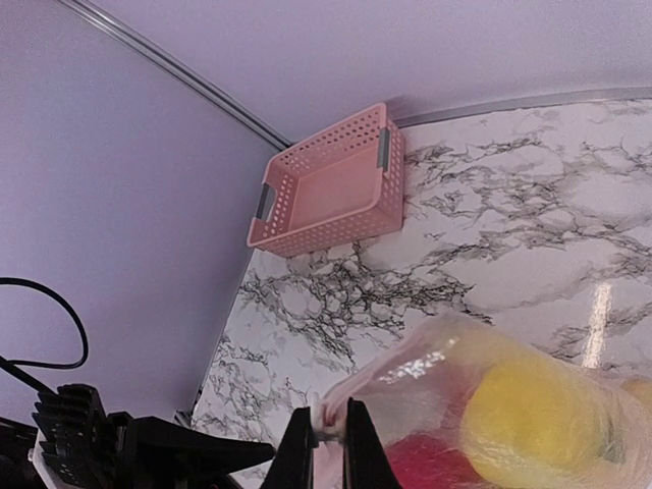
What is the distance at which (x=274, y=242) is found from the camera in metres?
0.611

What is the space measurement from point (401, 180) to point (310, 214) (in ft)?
0.699

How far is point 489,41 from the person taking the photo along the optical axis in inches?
15.65

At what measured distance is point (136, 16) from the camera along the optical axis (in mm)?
570

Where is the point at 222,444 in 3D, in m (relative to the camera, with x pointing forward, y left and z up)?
(0.172, 0.054, -0.115)

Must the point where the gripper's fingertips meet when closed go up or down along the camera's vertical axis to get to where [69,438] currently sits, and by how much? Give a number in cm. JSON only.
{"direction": "down", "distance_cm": 2.6}

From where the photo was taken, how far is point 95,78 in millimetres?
593

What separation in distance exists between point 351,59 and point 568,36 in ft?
1.159

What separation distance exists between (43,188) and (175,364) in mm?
485

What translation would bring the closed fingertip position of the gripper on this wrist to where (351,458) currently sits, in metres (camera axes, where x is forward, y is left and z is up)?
(-0.027, -0.005, 0.003)

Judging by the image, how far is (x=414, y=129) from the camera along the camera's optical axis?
0.585 metres

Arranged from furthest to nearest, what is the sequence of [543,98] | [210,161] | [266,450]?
1. [210,161]
2. [543,98]
3. [266,450]

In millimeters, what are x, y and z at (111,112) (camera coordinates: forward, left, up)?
(628, 442, 276)

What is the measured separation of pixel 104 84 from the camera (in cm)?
60.8

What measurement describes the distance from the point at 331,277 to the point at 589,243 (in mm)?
391

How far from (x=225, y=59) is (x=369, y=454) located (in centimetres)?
75.4

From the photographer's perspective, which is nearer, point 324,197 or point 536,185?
point 536,185

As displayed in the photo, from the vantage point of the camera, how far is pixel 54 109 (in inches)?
21.31

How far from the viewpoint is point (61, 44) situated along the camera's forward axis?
52.8 centimetres

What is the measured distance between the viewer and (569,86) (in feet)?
1.279

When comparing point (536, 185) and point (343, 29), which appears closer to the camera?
point (536, 185)

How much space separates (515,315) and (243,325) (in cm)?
51.8

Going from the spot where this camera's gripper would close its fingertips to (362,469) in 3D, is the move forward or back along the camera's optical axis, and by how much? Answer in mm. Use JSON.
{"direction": "back", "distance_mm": 32}

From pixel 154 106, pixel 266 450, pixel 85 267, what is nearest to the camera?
pixel 266 450

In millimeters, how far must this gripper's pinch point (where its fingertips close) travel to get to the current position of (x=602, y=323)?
340

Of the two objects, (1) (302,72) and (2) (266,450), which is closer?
(2) (266,450)

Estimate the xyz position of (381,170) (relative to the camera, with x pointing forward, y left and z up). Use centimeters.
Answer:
(47.4, -8.7, 9.8)
